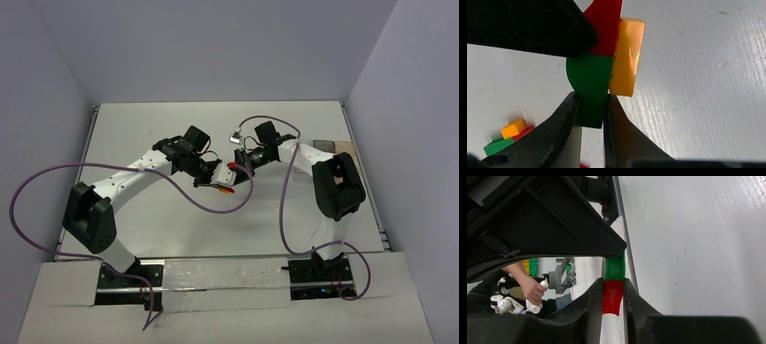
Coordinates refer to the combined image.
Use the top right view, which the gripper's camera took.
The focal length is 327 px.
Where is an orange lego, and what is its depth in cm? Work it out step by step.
Location: (626, 57)
Edge pixels: (619, 96), (633, 19)
Span in pixels = sqrt((633 - 619)**2 + (96 - 19)**2) = 78 px
Actual span ~ 3.2 cm
Distance from the camera = focal length * actual span / span in pixels = 327 * 3.2 / 78 = 13.4 cm
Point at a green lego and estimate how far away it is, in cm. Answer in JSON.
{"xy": [588, 77], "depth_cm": 13.3}
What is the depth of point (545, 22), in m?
0.117
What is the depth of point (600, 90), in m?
0.134
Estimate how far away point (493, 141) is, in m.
0.307
